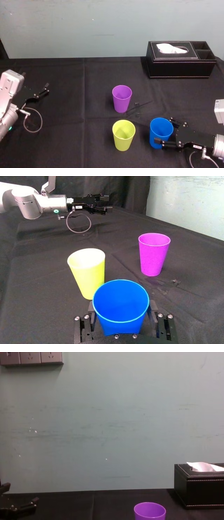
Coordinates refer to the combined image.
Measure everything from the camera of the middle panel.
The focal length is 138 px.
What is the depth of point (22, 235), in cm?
56.4
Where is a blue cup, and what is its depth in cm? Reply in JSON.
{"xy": [120, 307], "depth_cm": 18.9}
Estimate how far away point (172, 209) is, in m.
0.865
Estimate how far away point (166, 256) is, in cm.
37.3
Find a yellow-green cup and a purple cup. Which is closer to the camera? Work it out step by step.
Yellow-green cup: pixel (87, 270), depth ≈ 21.1 cm
Purple cup: pixel (154, 254), depth ≈ 26.6 cm
Comparison: 21.1 < 26.6
Closer to the camera: yellow-green cup
